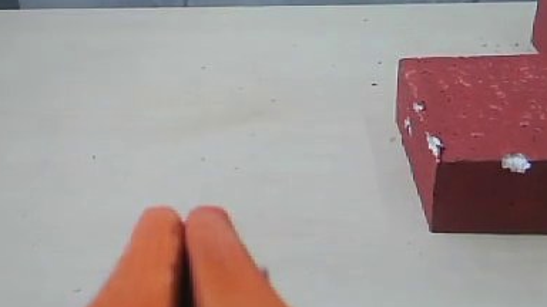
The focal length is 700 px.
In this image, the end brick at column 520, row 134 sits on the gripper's right.
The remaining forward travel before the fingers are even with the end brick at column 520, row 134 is 10 inches.
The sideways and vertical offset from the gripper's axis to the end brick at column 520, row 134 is 7 inches right and 4 inches down.
